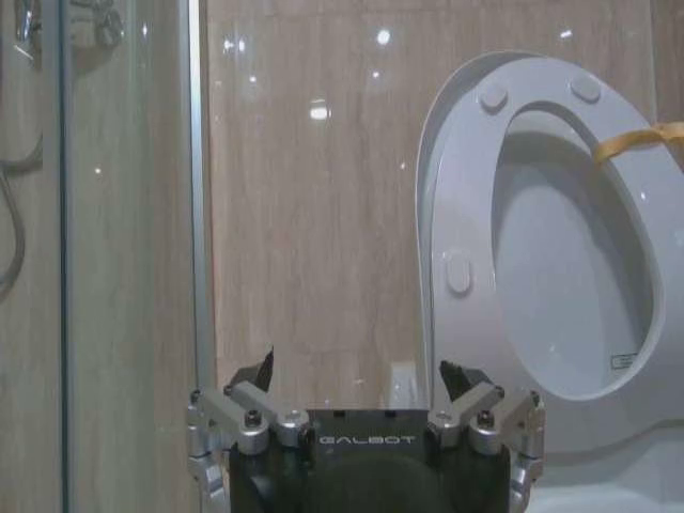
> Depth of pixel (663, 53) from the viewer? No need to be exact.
About 754mm.
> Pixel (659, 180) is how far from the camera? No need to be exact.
About 445mm.
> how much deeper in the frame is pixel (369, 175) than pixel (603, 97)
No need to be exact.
About 239mm.
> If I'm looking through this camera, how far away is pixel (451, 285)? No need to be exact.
About 433mm.
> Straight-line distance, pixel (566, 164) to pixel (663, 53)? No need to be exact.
About 498mm.
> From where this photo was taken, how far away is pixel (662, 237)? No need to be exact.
About 427mm.
